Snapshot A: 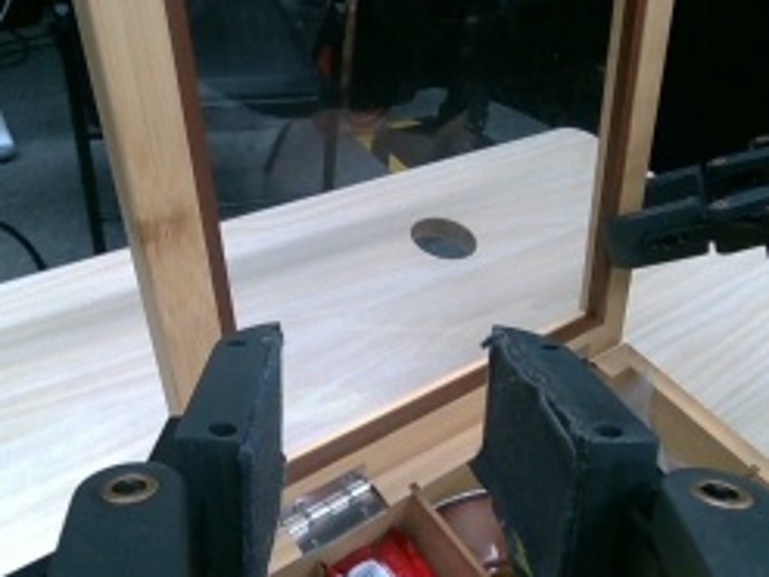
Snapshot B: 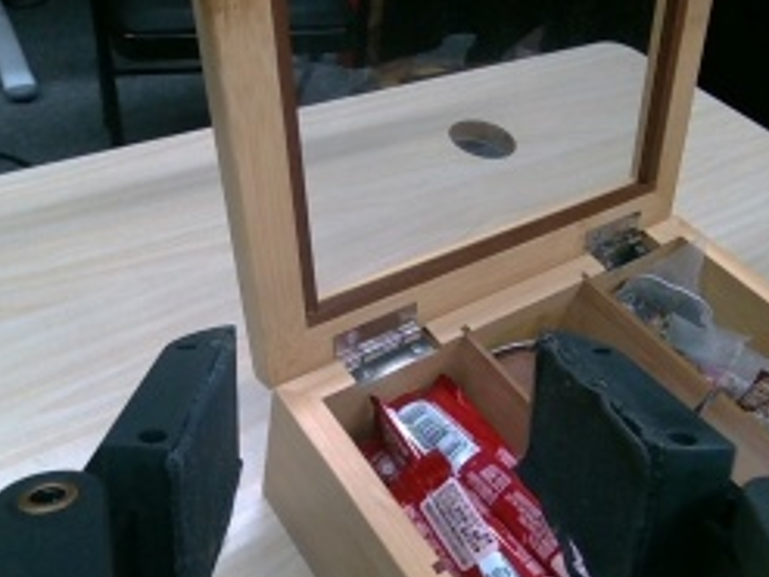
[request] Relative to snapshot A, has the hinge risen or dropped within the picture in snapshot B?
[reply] Risen
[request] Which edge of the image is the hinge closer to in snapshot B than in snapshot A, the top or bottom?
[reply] Top
